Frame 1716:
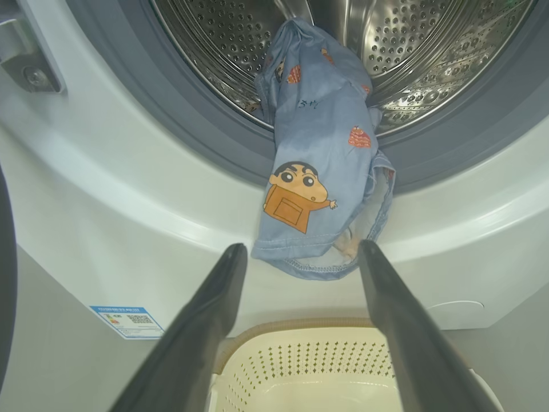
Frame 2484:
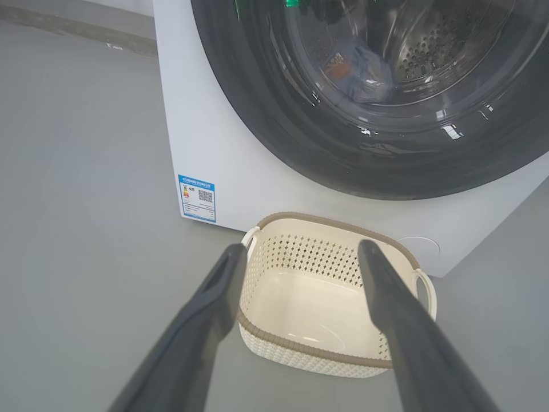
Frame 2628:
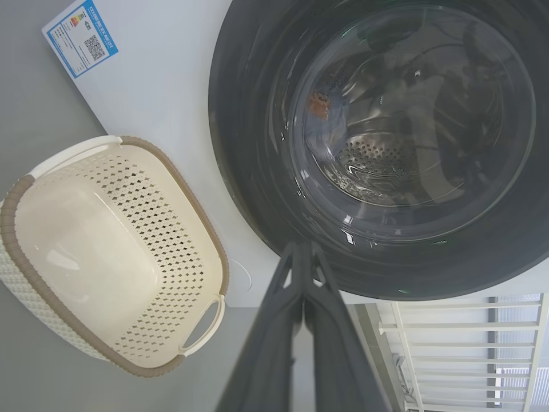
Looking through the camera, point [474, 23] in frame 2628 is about 246 millimeters away.
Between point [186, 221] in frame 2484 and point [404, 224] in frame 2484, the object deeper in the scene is point [186, 221] in frame 2484.
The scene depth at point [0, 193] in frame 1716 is 169 millimeters.
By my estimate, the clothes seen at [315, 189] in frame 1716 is 197 millimeters from the camera.
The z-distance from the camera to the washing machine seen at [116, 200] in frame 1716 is 231 millimeters.
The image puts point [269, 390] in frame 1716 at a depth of 394 millimeters.
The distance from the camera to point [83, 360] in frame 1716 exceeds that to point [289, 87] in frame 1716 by 172 millimeters.
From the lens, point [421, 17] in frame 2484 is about 303 millimeters away.
